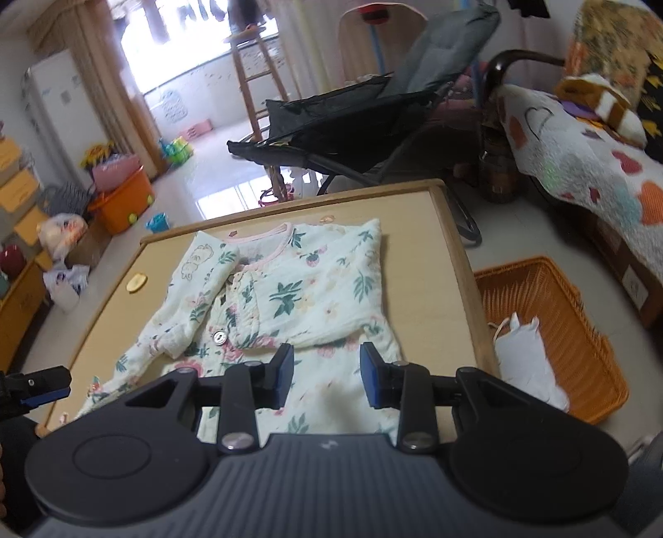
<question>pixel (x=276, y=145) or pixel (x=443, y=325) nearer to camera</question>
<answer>Pixel (x=443, y=325).</answer>
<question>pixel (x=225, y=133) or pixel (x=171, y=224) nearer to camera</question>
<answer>Pixel (x=171, y=224).</answer>
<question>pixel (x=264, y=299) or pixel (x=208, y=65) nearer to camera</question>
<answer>Pixel (x=264, y=299).</answer>
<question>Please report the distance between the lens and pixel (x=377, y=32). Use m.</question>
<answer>Approx. 1.89 m.</answer>
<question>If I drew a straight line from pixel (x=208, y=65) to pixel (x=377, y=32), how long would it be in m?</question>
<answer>Approx. 2.57 m.</answer>
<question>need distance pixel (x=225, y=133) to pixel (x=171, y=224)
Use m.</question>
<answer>Approx. 2.09 m.</answer>
